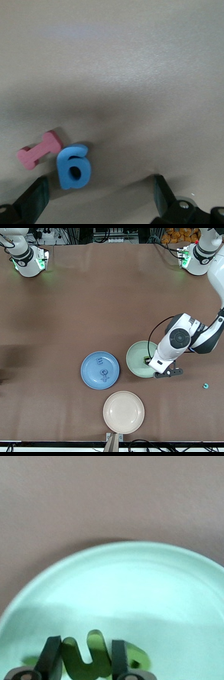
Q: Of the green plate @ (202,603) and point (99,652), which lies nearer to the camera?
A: Point (99,652).
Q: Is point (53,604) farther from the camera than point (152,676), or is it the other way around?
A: Point (53,604).
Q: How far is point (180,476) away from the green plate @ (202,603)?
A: 9.0 cm.
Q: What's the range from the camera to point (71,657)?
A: 15.3 cm.
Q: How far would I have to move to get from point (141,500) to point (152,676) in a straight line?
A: 11.8 cm.
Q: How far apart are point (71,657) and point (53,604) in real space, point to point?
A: 5.5 cm.
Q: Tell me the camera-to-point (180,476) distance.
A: 20.4 cm.
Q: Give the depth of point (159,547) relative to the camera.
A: 18.7 cm.
